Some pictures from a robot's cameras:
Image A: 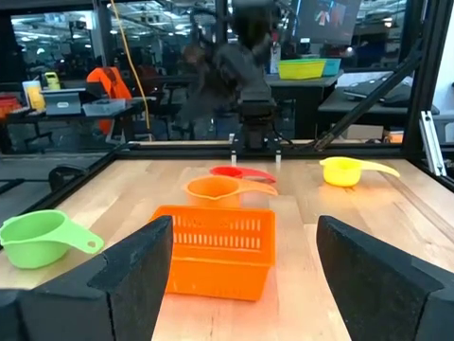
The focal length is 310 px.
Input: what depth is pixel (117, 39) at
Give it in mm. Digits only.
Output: 3311
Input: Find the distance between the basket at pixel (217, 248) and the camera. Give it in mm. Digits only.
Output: 406
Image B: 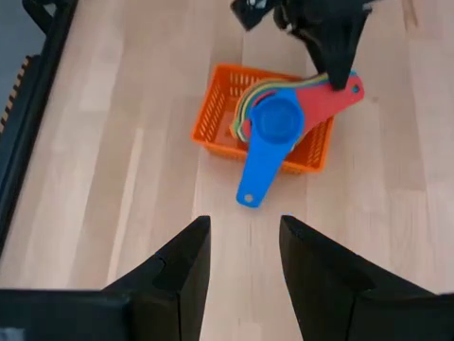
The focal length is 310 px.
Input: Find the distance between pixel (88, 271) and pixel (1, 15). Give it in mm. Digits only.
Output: 2020
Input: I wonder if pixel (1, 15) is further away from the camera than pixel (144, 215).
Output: Yep
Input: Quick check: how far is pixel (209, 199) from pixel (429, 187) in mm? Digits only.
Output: 268
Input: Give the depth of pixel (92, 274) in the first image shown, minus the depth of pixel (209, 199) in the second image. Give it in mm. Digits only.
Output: -325
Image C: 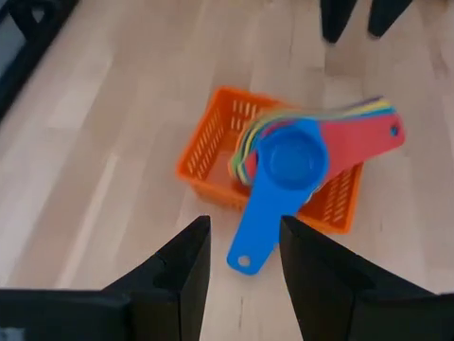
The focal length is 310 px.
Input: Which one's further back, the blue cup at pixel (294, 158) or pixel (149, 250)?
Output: pixel (149, 250)
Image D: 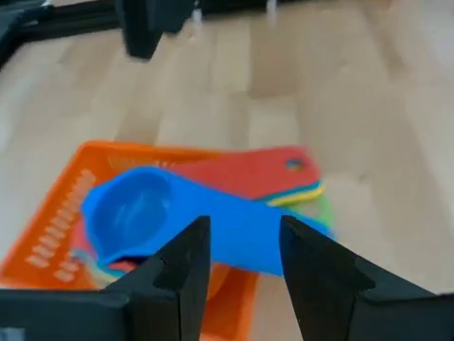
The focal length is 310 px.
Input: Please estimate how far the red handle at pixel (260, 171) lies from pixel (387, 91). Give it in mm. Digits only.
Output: 211
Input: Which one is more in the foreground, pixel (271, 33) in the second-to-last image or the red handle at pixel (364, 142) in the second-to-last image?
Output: red handle at pixel (364, 142) in the second-to-last image
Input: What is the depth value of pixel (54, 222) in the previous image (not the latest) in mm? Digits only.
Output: 299
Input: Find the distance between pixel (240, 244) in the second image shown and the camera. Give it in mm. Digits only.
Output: 366
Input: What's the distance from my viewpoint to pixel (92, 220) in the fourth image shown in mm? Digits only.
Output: 163
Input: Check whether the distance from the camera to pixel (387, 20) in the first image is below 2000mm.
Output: Nope
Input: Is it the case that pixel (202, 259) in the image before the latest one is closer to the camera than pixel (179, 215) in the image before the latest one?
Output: Yep
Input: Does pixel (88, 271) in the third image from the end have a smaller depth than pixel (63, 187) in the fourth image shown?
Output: Nope
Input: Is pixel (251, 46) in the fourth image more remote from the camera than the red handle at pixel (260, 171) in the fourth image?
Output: Yep
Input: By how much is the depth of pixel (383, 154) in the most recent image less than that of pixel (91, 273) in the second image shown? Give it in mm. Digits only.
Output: 103
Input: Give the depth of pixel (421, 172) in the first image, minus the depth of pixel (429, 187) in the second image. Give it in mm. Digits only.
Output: 280
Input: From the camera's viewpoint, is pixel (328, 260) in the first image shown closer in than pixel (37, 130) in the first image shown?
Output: Yep
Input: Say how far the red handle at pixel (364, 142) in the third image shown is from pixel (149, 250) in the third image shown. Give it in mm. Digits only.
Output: 214
